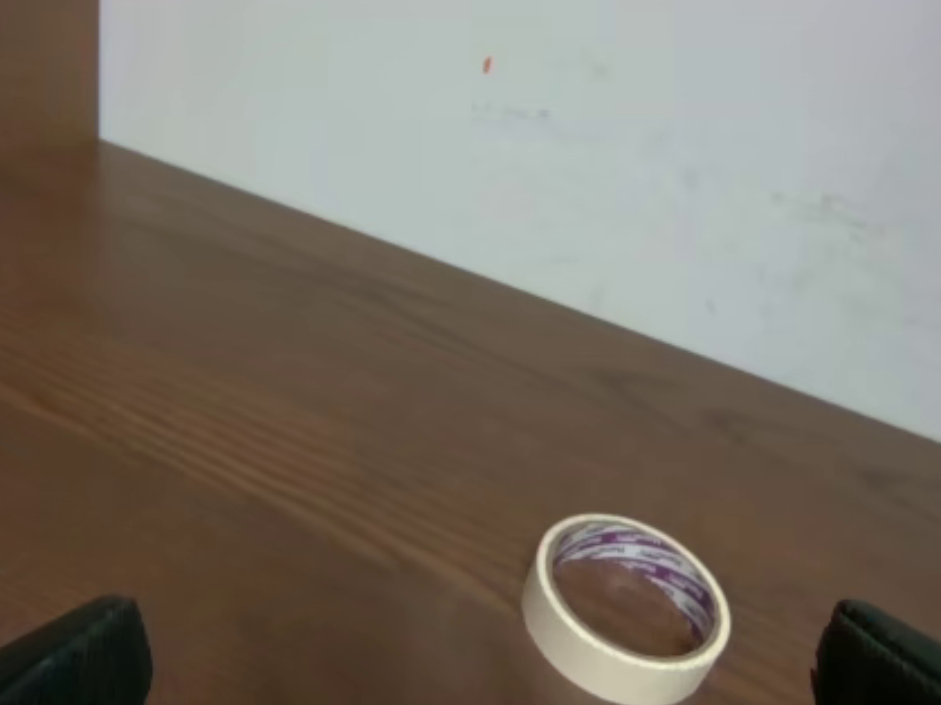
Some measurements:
Planning a pinch grasp on the white tape roll: how wide is it?
About 0.083 m

Can you tell how far the white tape roll is from the camera?
About 0.294 m

